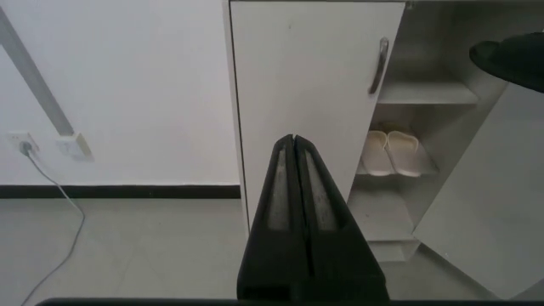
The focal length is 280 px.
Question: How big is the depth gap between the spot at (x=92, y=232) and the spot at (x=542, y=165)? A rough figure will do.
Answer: About 0.43 m.

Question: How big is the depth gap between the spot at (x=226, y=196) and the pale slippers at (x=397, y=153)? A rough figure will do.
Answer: About 0.30 m.

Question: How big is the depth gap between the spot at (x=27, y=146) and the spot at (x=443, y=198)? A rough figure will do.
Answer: About 0.21 m.

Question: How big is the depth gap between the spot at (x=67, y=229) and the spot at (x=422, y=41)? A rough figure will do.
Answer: About 0.26 m.

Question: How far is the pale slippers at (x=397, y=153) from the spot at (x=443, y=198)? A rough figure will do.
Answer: About 0.14 m.

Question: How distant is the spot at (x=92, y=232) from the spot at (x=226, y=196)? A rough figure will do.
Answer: About 0.44 m.

